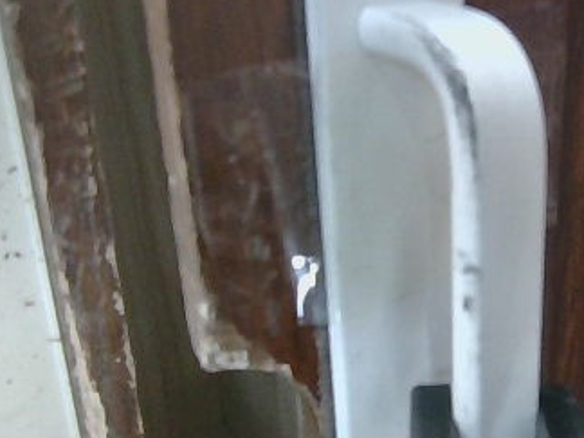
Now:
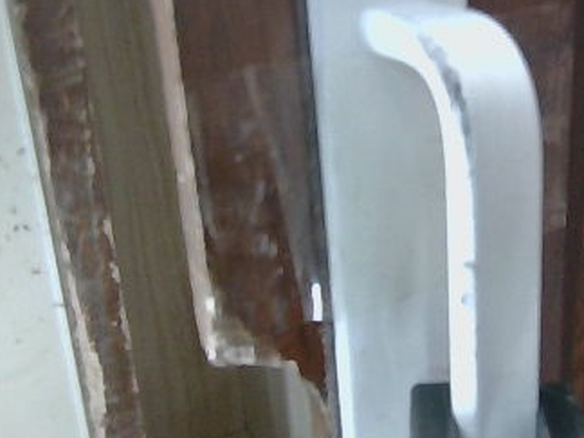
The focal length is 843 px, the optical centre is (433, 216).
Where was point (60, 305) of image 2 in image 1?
[56, 340]
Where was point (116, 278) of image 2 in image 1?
[119, 310]
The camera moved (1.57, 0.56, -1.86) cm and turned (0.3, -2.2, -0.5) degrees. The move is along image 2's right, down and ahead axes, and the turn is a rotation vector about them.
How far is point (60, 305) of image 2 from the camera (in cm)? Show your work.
Match in image 1: (56, 340)
Lens distortion: small
Without the rotation = (56, 340) rotated by (-0.3, 2.2, 0.5) degrees = (93, 339)
Parallax in y = 339 - 305 = 34 px
Pixels from centre = 339 - 216 = 123 px
Depth = (focal length * move down - pixels from centre * move ahead) / parallax = (843 * 0.56 - 123 * (-1.86)) / 34 = (472.08 - (-228.78)) / 34 = 700.86 / 34 = 20.6 cm
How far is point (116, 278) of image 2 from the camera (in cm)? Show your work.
Match in image 1: (119, 310)
Lens distortion: small
Without the rotation = (119, 310) rotated by (-0.3, 2.2, 0.5) degrees = (154, 311)
Parallax in x = 154 - 116 = 38 px
Pixels from centre = 154 - 433 = -279 px
Depth = (focal length * move right - pixels from centre * move ahead) / parallax = (843 * 1.57 - (-279) * (-1.86)) / 38 = (1323.51 - 518.94) / 38 = 804.57 / 38 = 21.2 cm
